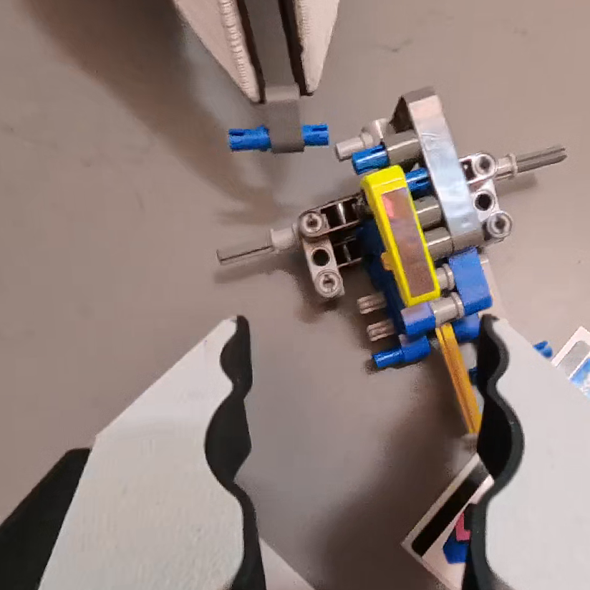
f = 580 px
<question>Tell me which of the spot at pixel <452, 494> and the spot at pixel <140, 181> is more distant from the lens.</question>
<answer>spot at pixel <140, 181></answer>
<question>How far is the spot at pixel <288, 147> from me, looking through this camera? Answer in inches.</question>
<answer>5.7</answer>
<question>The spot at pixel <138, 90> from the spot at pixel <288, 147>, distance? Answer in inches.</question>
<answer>3.1</answer>
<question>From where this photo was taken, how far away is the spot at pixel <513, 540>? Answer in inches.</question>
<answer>2.7</answer>
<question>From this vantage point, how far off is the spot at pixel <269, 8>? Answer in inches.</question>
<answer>8.0</answer>
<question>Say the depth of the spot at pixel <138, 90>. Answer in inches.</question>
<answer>8.0</answer>
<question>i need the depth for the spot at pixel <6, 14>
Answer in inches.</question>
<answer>8.5</answer>
